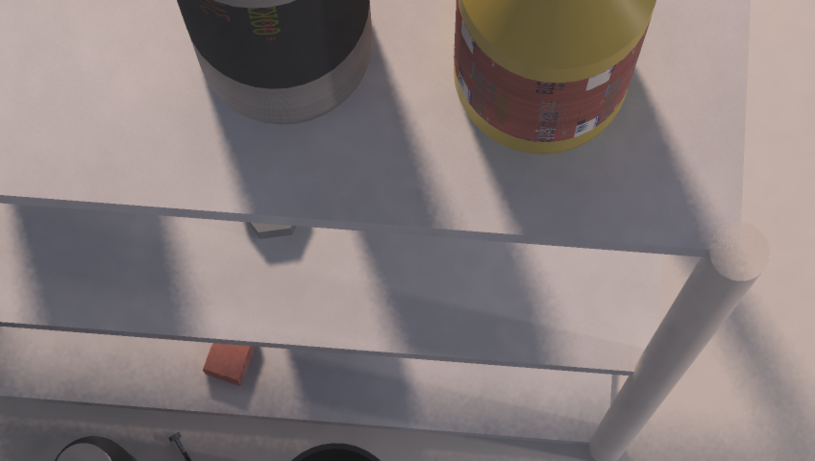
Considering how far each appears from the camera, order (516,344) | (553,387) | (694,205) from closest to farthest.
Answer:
(694,205) → (516,344) → (553,387)

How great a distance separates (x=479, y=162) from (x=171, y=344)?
52.0cm

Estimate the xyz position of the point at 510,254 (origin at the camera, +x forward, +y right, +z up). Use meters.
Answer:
(0.916, 0.047, -0.011)

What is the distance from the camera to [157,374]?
3.786 feet

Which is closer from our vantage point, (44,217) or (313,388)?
(44,217)

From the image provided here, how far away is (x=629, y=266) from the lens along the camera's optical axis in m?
0.914

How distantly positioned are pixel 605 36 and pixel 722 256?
0.117m

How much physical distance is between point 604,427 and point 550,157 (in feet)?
1.354

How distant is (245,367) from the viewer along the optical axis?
114.4 centimetres

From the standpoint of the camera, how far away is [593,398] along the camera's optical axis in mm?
1148

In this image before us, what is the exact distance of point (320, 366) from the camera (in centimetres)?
115.4

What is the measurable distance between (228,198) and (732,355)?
0.562 m

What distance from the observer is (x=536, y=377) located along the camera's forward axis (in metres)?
1.151

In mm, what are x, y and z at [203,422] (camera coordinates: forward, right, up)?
(1159, -118, -111)

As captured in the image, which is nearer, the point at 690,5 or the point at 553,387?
the point at 690,5

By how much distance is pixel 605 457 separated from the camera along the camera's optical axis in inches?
44.32

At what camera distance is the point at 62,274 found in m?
0.916
